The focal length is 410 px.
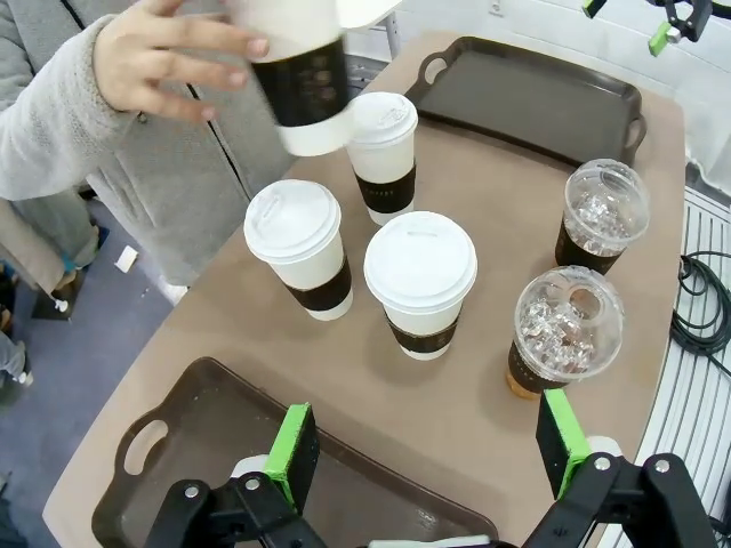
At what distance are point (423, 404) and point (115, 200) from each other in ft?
1.64

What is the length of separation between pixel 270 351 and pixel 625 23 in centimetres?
196.8

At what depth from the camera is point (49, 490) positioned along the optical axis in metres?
1.22

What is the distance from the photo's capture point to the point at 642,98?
615 millimetres

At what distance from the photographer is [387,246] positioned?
0.33m

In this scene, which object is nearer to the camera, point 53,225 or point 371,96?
point 371,96

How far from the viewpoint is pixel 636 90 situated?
599 millimetres

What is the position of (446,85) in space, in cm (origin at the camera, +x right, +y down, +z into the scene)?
(14.7, -35.5, 68.5)

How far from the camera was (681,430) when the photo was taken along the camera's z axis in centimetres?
46.4

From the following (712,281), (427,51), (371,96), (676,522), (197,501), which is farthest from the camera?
(427,51)

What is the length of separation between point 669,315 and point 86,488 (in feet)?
2.59

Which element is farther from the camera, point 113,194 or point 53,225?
point 53,225

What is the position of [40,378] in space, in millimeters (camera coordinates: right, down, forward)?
(-1545, 468, 1495)

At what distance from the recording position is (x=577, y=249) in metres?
0.38

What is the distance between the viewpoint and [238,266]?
0.55 m

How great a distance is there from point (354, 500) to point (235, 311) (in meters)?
0.28

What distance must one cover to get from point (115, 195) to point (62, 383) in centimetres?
150.8

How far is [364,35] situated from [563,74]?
2.05 metres

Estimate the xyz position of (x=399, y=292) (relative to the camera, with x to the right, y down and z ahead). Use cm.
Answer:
(2.6, 0.9, 30.8)

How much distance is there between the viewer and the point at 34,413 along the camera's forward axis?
1.41 meters

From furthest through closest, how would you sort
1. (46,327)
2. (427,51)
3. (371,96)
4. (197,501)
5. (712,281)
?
1. (46,327)
2. (427,51)
3. (712,281)
4. (371,96)
5. (197,501)

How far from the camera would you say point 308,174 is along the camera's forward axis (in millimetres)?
618

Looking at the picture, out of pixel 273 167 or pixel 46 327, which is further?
pixel 46 327
